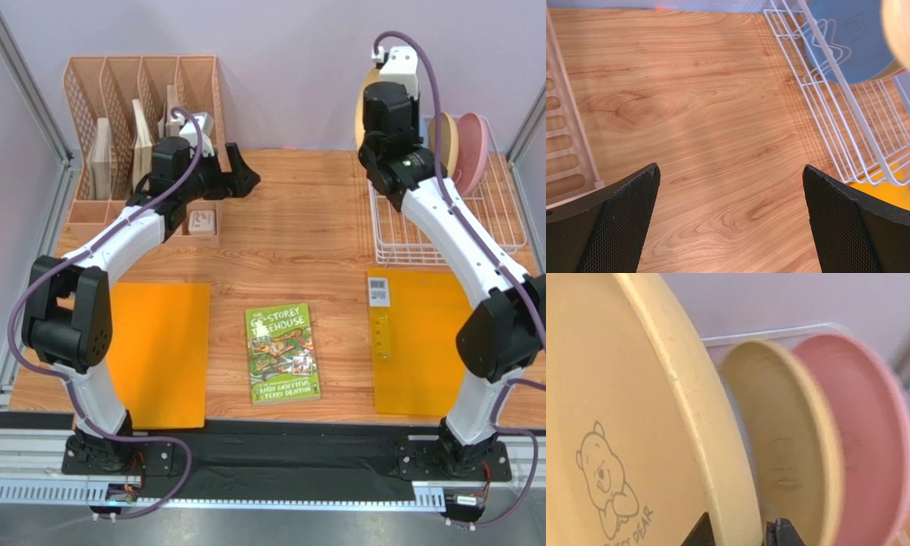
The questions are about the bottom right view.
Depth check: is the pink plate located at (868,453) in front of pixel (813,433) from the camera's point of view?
no
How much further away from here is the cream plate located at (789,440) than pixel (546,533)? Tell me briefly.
The front-to-back separation from pixel (546,533) back to the cream plate located at (789,440) is 6.9 inches.
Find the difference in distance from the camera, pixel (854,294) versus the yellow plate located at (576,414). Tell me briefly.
The range offset of pixel (854,294) beyond the yellow plate located at (576,414) is 13.1 inches.
